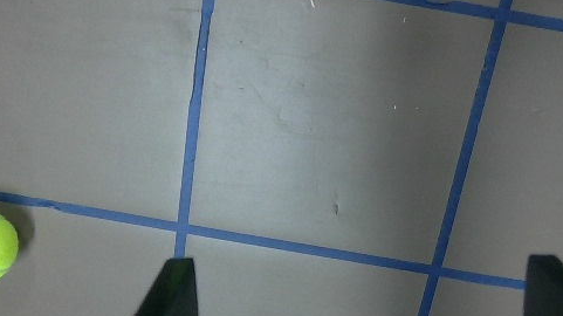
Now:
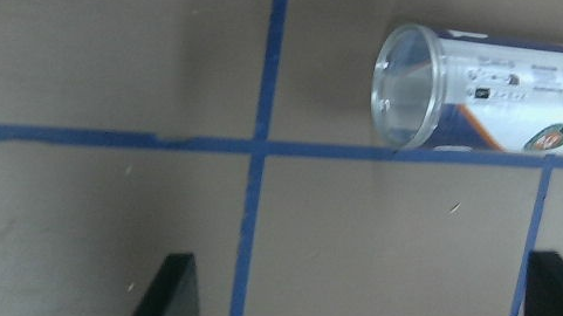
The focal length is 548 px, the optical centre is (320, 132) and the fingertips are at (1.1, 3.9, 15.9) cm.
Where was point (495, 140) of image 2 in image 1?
out of view
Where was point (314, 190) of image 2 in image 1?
[544, 56]
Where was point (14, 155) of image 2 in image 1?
out of view
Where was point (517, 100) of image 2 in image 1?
out of view
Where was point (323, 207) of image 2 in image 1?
[550, 72]
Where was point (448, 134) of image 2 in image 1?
out of view
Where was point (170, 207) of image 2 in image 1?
[429, 52]
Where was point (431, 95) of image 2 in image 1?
out of view
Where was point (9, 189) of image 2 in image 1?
[327, 22]
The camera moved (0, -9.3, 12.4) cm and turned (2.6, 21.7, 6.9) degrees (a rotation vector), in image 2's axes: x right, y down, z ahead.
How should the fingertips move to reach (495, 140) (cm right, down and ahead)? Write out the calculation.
Same point in image 1: out of view, so can't triangulate
Depth ≈ 33.4 cm
Right of the camera = (x - centre x) * depth / focal length = (495 - 320) * 33.4 / 548 = 10.7 cm
Down from the camera = (y - centre y) * depth / focal length = (140 - 132) * 33.4 / 548 = 0.5 cm
Offset = (right, down, depth) - fingertips = (10.7, 0.5, 33.4) - (1.1, 3.9, 15.9) = (9.6, -3.4, 17.5) cm
Is that point where the fingertips would close? no
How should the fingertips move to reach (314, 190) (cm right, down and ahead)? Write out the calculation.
Same point in image 1: (544, 56)
Lens distortion: small
Without the rotation = (544, 56) rotated by (-2.6, -21.7, -6.9) degrees = (317, 74)
Parallax in y = 74 - 190 = -116 px
Pixels from centre = 74 - 132 = -58 px
Depth = (focal length * move down - pixels from centre * move ahead) / parallax = (548 * (-9.3) - (-58) * 12.4) / (-116) = (-5096.4 - (-719.2)) / (-116) = -4377.2 / (-116) = 37.7 cm
Right of the camera = (x - centre x) * depth / focal length = (314 - 320) * 37.7 / 548 = -0.4 cm
Down from the camera = (y - centre y) * depth / focal length = (190 - 132) * 37.7 / 548 = 4.0 cm
Offset = (right, down, depth) - fingertips = (-0.4, 4.0, 37.7) - (1.1, 3.9, 15.9) = (-1.5, 0.1, 21.8) cm
Is that point where the fingertips would close? no
